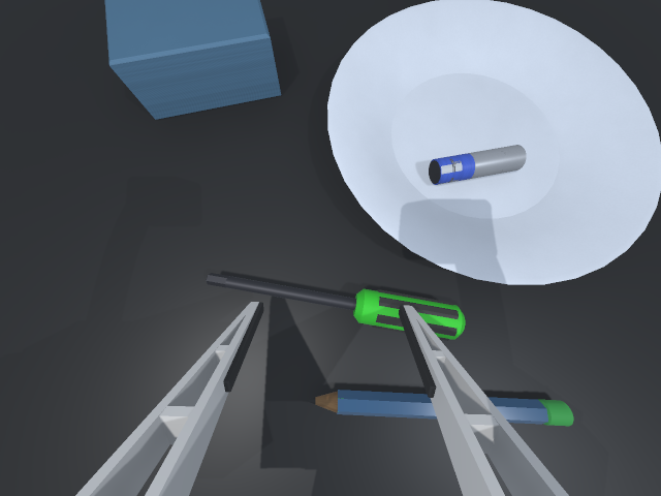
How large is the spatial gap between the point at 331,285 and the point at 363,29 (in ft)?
0.608

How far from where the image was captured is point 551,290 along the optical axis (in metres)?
0.142

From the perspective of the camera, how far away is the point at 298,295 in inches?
4.95

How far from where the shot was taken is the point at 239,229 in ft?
0.479

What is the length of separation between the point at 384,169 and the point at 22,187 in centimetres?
20.8

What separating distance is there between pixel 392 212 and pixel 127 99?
0.599 feet

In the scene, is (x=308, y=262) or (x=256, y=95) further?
(x=256, y=95)

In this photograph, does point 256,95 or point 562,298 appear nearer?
point 562,298

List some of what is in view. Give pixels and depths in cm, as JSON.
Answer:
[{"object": "pencil", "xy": [425, 408], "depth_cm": 11.7}, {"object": "screwdriver", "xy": [365, 306], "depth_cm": 12.0}, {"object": "battery", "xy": [476, 164], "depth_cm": 14.0}, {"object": "block", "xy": [191, 53], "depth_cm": 13.1}, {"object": "plate", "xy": [488, 101], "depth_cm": 16.8}]

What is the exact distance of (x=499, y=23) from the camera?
0.168m

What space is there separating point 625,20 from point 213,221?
33.3cm

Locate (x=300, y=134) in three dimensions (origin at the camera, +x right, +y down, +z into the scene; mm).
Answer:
(-19, -71, 163)

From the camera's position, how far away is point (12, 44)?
6.90 inches

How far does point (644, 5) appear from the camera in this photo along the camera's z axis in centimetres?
20.1

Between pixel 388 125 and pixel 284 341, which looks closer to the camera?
pixel 284 341

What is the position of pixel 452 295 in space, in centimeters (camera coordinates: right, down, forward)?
(6.6, 2.5, 14.0)

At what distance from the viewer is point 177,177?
153 mm

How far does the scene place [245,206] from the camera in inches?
5.89
